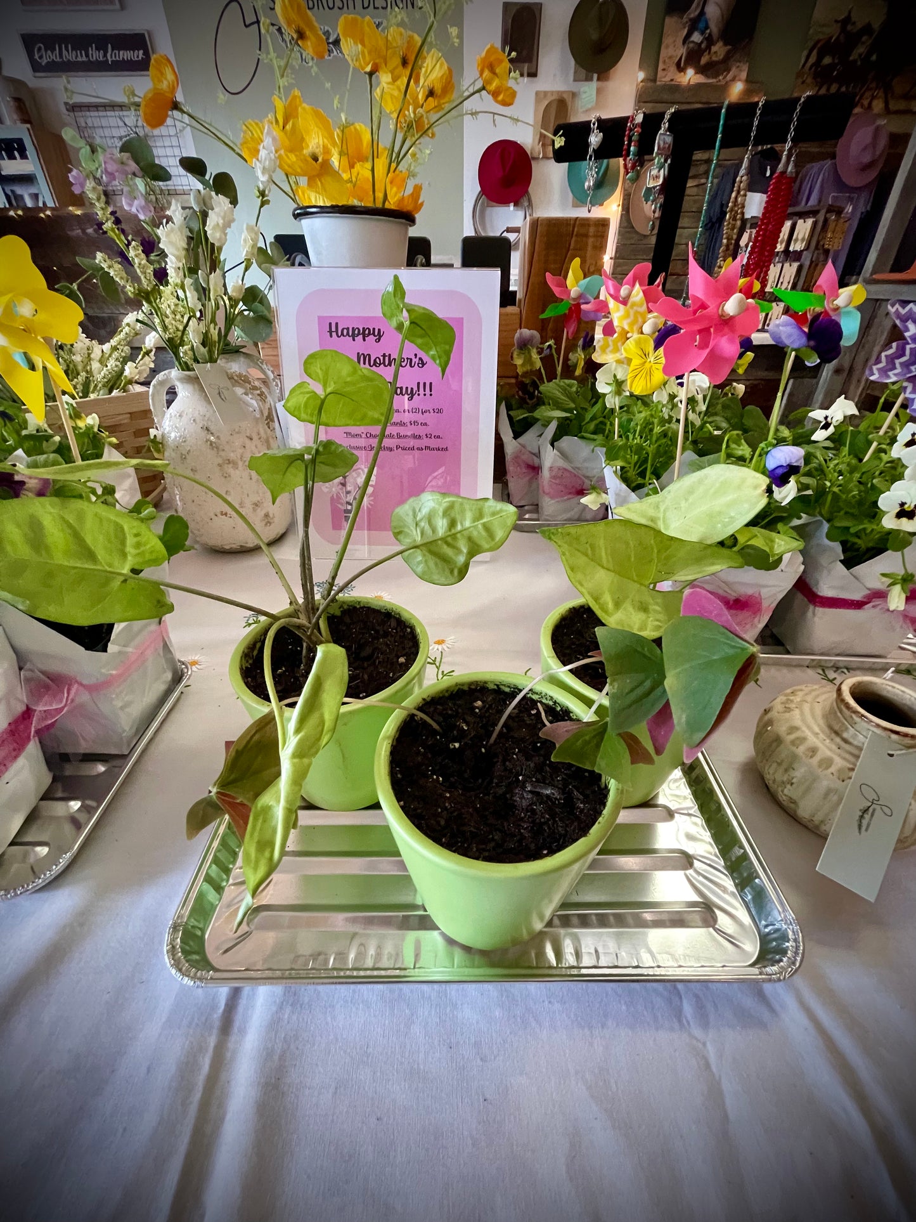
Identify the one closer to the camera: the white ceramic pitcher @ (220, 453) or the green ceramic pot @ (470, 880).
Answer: The green ceramic pot.
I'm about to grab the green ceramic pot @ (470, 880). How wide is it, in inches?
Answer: Around 4.7 inches.
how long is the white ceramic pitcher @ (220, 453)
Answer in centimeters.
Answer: Around 19.8 centimeters.
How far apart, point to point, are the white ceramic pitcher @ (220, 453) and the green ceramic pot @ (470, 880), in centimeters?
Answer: Around 50.3 centimeters.
